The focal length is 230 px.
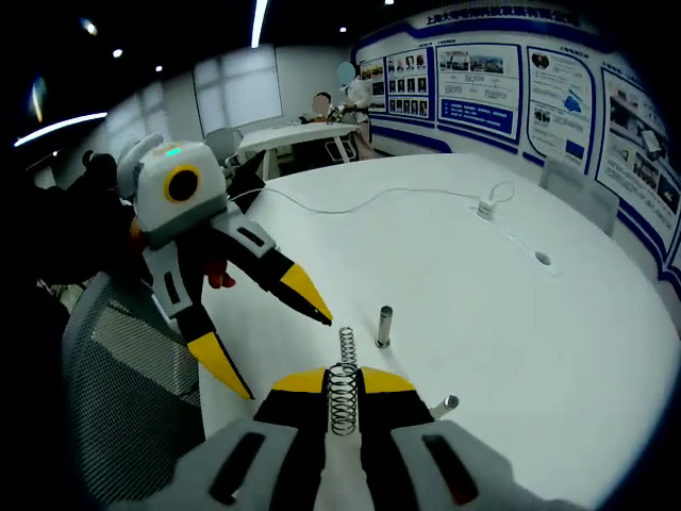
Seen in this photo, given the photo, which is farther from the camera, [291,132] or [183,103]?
[183,103]

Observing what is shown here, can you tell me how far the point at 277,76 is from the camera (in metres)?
2.994

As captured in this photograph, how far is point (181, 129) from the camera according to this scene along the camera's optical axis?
2.843 metres

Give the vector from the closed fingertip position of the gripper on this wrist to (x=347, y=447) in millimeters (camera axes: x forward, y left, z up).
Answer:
(25, 2, -104)

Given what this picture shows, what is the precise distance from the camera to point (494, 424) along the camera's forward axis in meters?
0.141

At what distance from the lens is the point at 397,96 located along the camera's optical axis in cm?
269.5

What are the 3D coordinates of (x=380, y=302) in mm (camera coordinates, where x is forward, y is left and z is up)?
(281, -45, -51)

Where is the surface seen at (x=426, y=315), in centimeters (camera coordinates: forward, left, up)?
(25.9, -10.0, -6.5)

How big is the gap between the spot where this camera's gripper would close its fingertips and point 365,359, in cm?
10.6

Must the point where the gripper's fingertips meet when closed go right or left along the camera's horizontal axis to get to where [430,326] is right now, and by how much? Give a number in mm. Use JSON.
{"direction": "right", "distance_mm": 98}

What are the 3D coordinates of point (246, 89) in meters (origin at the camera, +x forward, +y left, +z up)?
(2.948, 1.840, 3.227)

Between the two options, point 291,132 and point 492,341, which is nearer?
point 492,341

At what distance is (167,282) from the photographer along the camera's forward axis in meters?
0.111

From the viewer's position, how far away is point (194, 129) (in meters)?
2.977

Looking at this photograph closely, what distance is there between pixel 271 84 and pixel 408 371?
15.526 feet

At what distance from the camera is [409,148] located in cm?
305.3

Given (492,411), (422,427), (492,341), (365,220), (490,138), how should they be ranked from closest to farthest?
(422,427)
(492,411)
(492,341)
(365,220)
(490,138)

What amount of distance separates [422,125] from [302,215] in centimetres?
298.2

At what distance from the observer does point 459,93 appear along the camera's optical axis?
5.678 ft

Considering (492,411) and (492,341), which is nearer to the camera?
(492,411)

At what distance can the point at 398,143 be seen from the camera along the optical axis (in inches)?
127.76

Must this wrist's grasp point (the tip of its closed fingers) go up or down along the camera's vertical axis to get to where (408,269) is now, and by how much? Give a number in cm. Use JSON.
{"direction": "up", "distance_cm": 5.1}

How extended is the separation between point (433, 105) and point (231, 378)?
3.181m

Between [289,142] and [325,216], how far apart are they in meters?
1.753

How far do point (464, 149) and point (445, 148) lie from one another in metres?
0.324

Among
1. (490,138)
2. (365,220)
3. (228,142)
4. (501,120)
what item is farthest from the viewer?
(228,142)

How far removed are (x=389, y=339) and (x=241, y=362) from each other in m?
0.174
